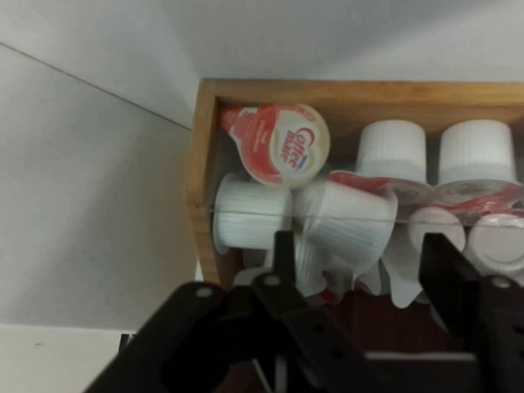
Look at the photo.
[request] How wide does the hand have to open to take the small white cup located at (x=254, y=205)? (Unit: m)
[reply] 0.028 meters
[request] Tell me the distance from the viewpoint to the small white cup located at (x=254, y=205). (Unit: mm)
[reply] 161 millimeters
